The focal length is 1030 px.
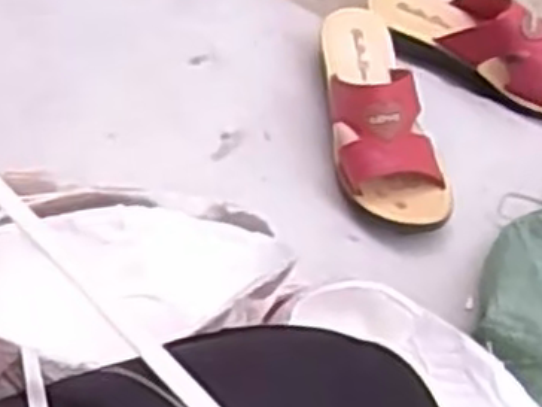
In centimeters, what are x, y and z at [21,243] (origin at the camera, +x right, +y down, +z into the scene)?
(-13.3, 2.1, 55.0)

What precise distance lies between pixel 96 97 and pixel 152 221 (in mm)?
363

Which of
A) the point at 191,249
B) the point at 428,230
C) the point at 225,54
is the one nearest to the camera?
the point at 191,249

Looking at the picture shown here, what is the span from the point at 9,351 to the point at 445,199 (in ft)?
1.61

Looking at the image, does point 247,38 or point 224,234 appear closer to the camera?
point 224,234

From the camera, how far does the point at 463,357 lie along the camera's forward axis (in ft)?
2.20

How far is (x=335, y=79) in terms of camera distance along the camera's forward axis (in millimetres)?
889

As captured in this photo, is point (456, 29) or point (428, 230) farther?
point (456, 29)

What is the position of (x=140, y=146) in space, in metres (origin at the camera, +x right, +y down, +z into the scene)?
(-0.114, -0.050, 0.903)

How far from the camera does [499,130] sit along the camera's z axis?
0.92 m

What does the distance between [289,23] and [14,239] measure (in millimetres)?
482

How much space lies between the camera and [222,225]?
608 millimetres

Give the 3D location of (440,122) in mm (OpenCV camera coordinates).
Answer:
(151, -72, 914)

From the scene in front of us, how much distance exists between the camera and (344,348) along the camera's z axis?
1.449 ft

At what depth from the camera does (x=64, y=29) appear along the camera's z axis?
967 millimetres

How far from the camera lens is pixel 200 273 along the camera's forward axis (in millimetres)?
596

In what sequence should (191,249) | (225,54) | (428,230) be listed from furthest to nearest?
(225,54)
(428,230)
(191,249)

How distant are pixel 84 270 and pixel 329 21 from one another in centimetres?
45.2

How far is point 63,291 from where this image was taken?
556mm

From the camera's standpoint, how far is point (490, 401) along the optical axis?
660mm

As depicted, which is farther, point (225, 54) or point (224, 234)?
point (225, 54)

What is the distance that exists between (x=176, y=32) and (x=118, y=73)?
0.230ft

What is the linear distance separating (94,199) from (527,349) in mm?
364
